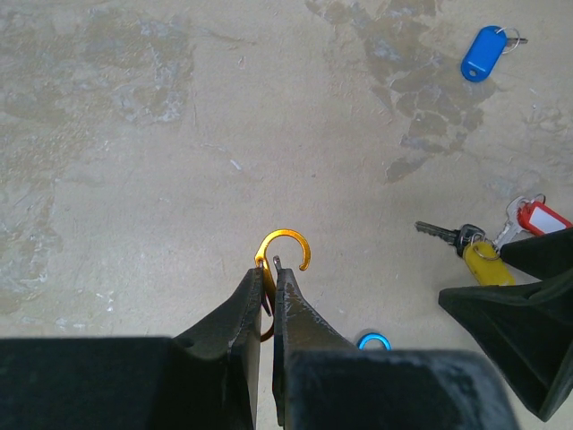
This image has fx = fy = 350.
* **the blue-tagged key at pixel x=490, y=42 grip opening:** 2 cm
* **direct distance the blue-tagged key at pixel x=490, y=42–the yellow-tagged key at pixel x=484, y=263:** 17 cm
